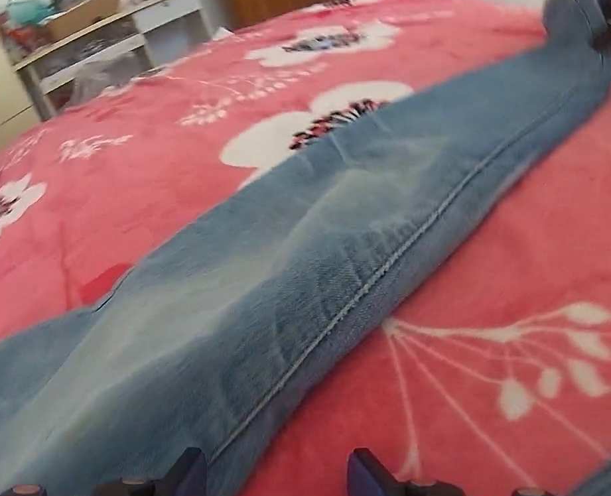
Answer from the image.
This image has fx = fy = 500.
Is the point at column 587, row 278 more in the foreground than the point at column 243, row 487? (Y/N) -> N
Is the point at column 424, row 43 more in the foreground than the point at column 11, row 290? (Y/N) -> N
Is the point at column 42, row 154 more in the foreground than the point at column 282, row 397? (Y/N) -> N
